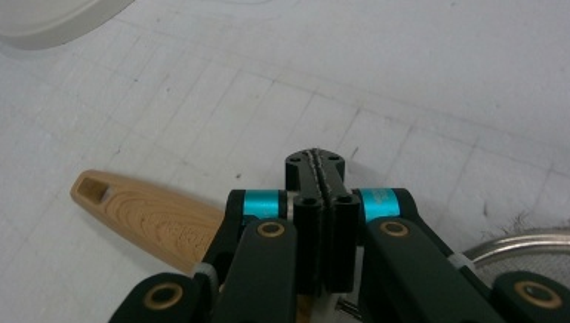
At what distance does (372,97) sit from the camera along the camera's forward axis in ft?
0.384

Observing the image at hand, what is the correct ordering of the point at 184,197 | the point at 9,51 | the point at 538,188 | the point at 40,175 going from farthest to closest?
the point at 9,51
the point at 40,175
the point at 184,197
the point at 538,188

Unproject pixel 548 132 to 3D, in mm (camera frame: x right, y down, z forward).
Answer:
(76, -8, 94)

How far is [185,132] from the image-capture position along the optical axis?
5.57 inches

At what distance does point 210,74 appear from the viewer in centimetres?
14.9

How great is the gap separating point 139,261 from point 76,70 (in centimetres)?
13.3

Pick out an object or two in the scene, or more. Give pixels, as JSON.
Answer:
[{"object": "wire mesh strainer bowl", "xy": [538, 255]}]

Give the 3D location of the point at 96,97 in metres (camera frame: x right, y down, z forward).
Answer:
(-0.103, -0.035, 0.173)

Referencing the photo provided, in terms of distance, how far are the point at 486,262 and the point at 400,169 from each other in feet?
0.114

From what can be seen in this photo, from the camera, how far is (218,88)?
5.69 inches

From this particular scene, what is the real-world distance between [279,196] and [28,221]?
14.6 centimetres

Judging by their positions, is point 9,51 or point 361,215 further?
point 9,51

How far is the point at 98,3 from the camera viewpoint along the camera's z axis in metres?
0.190

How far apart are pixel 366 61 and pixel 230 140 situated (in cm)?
6.1

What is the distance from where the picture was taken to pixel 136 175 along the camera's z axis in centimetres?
14.2

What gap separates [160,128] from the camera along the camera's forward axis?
148 mm

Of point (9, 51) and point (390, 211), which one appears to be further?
point (9, 51)

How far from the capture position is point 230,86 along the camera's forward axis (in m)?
0.142
